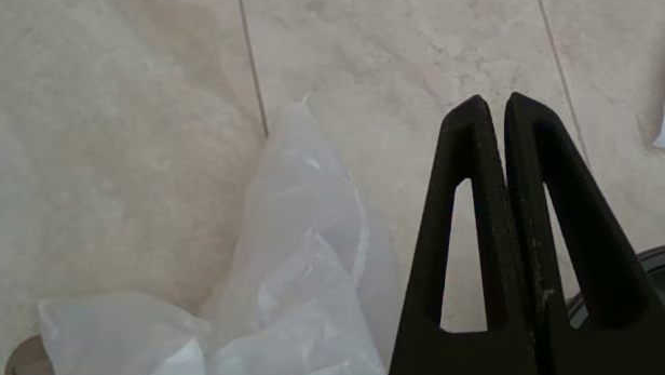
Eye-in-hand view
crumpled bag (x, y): (268, 356)
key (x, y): No key in this image.
